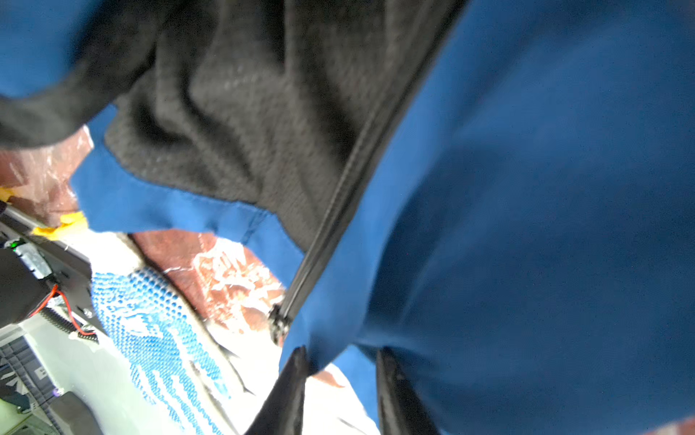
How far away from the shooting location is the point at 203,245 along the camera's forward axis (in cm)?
13.7

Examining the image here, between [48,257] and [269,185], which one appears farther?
[48,257]

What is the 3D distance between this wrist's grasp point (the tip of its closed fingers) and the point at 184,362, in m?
0.15

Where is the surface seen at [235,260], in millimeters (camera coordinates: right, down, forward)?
(-55, 20, 130)

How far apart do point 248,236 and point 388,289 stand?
64 millimetres

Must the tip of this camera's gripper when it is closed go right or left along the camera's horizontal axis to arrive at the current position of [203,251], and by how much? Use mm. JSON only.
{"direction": "left", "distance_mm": 76}

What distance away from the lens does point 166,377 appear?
205 millimetres

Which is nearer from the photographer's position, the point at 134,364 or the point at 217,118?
the point at 217,118

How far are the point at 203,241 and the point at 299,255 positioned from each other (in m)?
0.07

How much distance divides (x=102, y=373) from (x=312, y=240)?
0.43m

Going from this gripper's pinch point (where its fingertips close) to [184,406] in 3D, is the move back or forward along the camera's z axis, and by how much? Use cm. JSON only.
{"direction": "forward", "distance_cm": 11.5}

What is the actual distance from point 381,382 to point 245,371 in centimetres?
12.6

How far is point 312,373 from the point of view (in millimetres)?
98

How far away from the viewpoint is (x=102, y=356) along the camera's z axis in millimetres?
299

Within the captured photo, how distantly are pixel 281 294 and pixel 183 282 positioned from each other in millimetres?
80

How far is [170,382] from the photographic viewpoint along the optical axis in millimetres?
204

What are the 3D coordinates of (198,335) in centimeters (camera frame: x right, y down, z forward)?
(-9.5, 7.4, 16.6)

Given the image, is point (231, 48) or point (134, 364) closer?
point (231, 48)

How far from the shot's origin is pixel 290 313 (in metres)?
0.11

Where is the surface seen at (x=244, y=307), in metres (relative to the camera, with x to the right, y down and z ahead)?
(-0.054, 0.048, 0.141)

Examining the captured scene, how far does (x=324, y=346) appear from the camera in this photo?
0.313ft

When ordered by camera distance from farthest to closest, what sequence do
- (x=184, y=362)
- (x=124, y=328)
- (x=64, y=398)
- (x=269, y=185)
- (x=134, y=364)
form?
1. (x=64, y=398)
2. (x=134, y=364)
3. (x=124, y=328)
4. (x=184, y=362)
5. (x=269, y=185)

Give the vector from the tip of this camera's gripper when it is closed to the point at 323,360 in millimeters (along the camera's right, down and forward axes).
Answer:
(-5, 2, 3)

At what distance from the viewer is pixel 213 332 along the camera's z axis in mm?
167

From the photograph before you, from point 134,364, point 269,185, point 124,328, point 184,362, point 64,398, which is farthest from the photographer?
point 64,398

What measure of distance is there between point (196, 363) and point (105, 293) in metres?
0.09

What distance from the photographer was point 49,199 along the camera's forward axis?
7.97 inches
